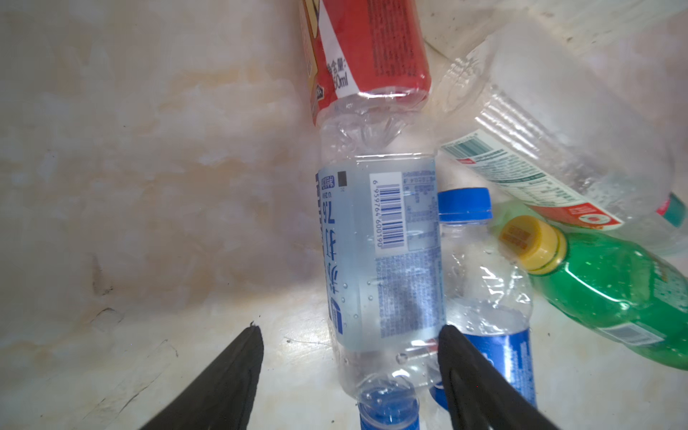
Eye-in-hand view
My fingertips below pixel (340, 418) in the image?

No.

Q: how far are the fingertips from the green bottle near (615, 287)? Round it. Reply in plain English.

16 cm away.

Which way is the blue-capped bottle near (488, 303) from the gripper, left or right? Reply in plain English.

I'm going with right.

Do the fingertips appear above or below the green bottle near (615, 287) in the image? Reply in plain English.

In the image, the fingertips are below the green bottle near (615, 287).

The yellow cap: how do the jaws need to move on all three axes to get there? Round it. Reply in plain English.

11 cm right, 1 cm up and 5 cm forward in the hand's frame.

